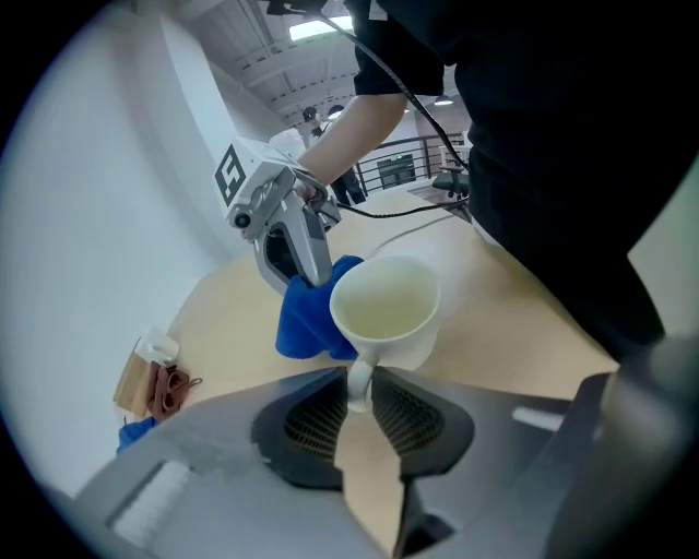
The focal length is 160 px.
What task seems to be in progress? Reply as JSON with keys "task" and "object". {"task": "wiping with a cloth", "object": "mug"}
Where along the depth axis is the bunched cloth located at x=309, y=318, counting from the camera in centimetres? Tell me briefly. Around 12.7 cm.
Give me the range from the camera to the handle located at x=359, y=384. (in centimetres) Tell me briefly. 10.2 cm from the camera.
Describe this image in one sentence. A wrist-view fisheye shot of a black-fingered gripper holding a pale mug by its handle over a light tabletop, while a person in dark clothes works a second gripper holding a blue cloth against it.
Find the distance between pixel x=317, y=309 and the camera. (in centimetres) Tell me briefly. Its depth is about 12.8 cm.
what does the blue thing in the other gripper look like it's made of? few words Soft fabric, like a cleaning cloth
